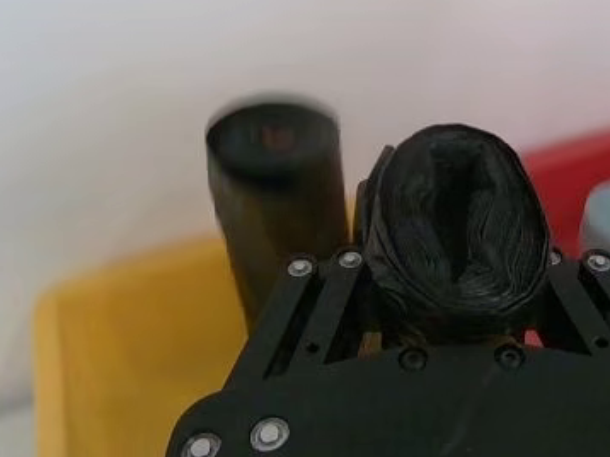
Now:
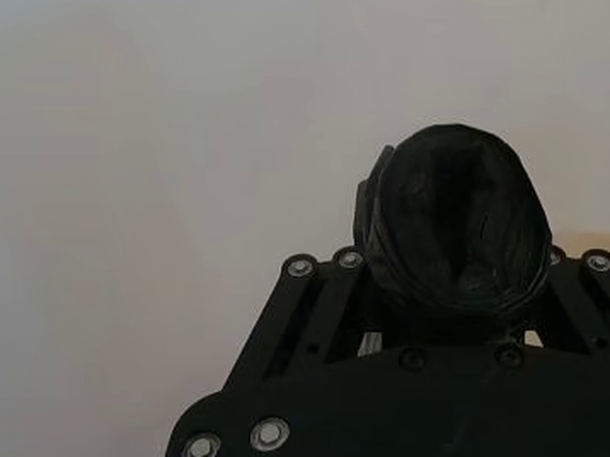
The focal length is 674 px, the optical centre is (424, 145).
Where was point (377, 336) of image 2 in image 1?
moved
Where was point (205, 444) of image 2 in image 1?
on the gripper
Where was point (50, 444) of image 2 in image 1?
[492, 44]
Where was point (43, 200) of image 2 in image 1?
out of view
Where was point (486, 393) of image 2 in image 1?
on the gripper
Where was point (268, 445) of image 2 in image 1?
on the gripper
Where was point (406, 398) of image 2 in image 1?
on the gripper
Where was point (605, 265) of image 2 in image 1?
on the gripper
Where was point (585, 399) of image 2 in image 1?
on the gripper
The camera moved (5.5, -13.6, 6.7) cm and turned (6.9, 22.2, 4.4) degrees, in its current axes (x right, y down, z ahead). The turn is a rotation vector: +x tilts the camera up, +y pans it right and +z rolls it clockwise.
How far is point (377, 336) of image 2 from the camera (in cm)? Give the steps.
Same point in image 1: it moved, so can't triangulate
Depth ≈ 14.8 cm
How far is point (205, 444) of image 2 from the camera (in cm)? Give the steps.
Same point in image 1: it moves with the camera, so can't triangulate
Depth ≈ 11.1 cm
